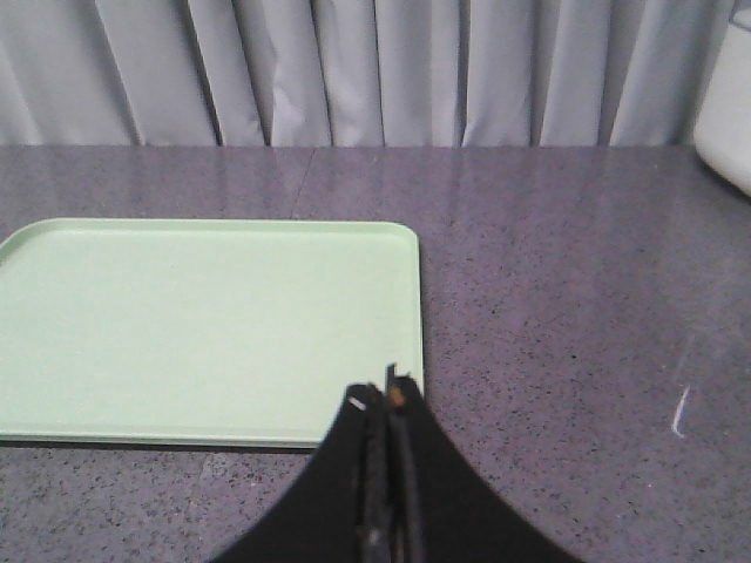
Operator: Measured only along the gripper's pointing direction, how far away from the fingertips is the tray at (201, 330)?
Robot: 28.5 cm
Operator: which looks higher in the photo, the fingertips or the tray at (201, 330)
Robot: The tray at (201, 330)
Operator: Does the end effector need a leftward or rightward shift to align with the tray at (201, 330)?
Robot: Left
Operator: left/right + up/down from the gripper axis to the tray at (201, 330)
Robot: 13.1 cm to the left, 12.2 cm down
